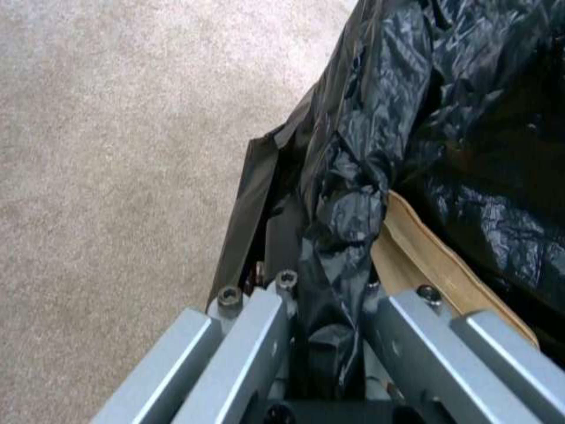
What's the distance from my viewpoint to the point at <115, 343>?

approx. 318 millimetres

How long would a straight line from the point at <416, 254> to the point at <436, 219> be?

approx. 26 millimetres

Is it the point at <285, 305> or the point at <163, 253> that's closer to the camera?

the point at <285, 305>

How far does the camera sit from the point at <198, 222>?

approx. 419 millimetres

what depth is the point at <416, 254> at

approx. 200 millimetres

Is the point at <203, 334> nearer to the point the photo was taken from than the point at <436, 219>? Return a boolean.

true

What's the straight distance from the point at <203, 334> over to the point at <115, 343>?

approx. 306 millimetres

